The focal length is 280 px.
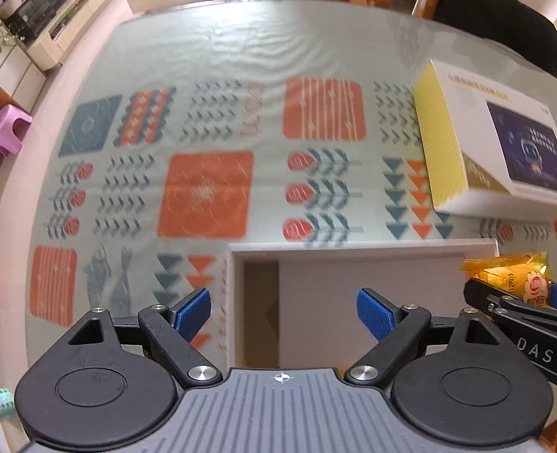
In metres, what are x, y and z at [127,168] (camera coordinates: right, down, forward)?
(-0.187, -0.071, 0.301)

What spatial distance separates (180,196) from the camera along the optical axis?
0.953ft

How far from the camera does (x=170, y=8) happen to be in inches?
56.20

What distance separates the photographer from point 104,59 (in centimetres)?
36.2

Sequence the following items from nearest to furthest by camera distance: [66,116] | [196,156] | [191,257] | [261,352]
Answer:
1. [261,352]
2. [191,257]
3. [196,156]
4. [66,116]

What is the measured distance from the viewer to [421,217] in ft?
0.92

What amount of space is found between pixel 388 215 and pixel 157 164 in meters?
0.27

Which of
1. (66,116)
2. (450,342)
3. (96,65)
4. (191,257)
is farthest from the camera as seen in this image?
(96,65)

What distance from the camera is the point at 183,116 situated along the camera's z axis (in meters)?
0.32

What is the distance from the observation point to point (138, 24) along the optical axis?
1.263ft

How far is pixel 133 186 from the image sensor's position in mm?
296

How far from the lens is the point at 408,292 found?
251mm

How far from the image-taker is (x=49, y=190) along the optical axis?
299mm

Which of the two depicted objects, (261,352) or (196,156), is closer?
(261,352)

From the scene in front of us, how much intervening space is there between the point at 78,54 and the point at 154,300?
2334 millimetres

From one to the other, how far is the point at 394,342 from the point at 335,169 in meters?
0.24

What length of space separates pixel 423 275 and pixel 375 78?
0.879 feet

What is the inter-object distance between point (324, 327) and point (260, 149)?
200mm

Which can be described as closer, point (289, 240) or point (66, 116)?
point (289, 240)

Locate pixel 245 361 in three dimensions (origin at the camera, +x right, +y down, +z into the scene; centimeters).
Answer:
(-3.2, 12.8, 24.0)

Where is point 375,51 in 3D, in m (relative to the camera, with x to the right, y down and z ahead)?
(0.148, -0.268, 0.343)

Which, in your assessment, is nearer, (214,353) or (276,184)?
(214,353)

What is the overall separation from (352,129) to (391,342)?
0.929ft
